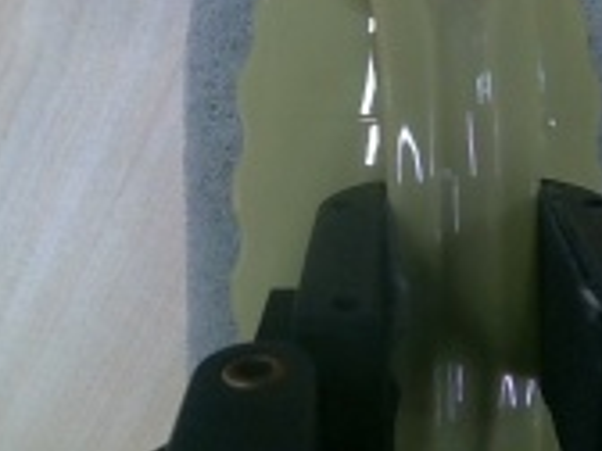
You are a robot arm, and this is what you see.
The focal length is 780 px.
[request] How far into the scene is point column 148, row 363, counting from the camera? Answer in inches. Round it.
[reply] 8 in.
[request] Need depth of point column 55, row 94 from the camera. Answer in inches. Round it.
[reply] 8 in.
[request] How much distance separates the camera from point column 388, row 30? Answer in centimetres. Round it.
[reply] 10 cm.
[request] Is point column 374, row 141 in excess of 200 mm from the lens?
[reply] No.
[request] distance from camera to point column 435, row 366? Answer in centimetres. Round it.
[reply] 10 cm.
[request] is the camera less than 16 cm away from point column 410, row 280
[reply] Yes.
